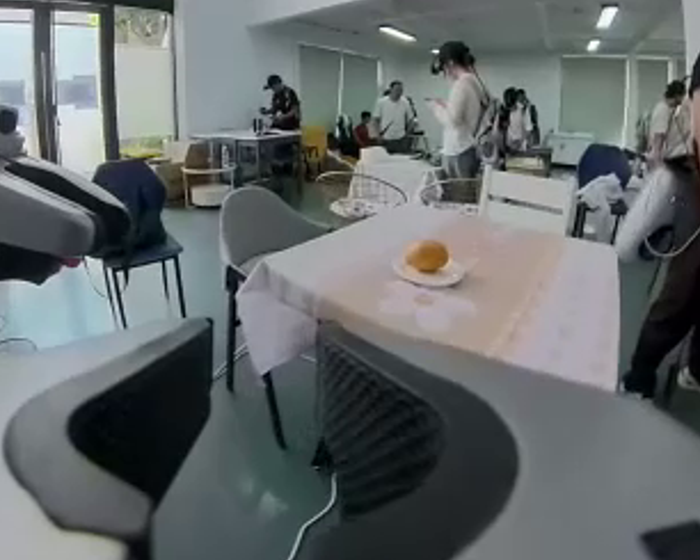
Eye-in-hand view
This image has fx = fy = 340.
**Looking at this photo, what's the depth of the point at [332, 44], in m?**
5.61 m

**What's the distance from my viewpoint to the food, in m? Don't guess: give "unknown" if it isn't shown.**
0.77 m

